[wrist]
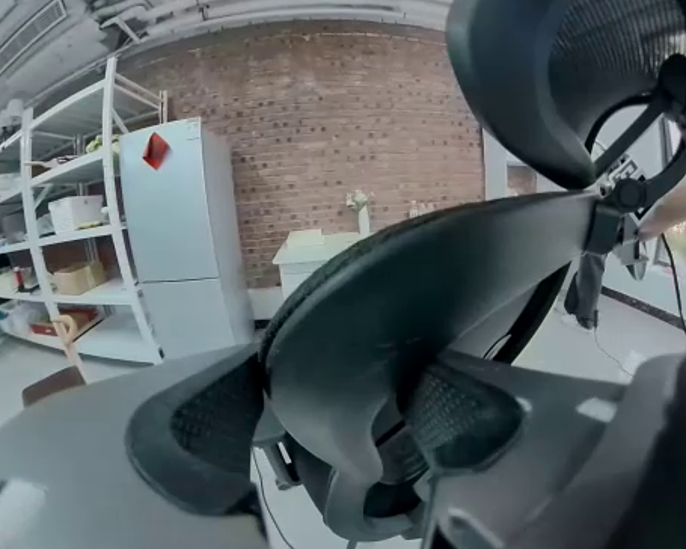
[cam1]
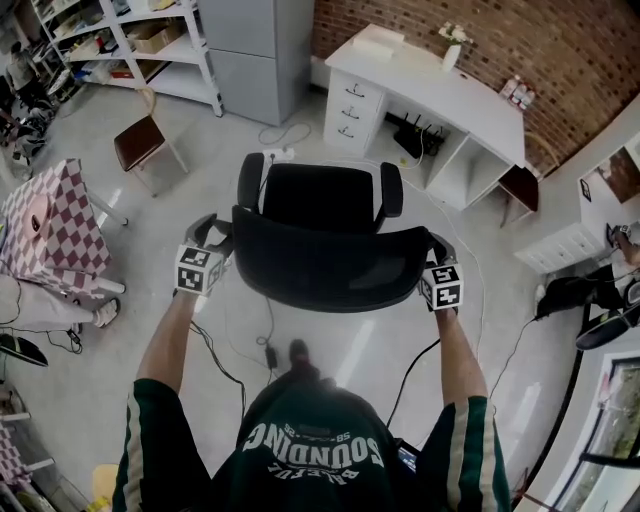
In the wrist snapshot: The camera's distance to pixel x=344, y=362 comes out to three inches.
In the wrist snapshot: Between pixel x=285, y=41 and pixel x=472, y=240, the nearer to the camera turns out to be pixel x=472, y=240.
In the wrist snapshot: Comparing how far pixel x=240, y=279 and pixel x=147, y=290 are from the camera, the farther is pixel x=240, y=279.
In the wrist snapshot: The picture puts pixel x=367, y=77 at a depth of fifty-four inches.
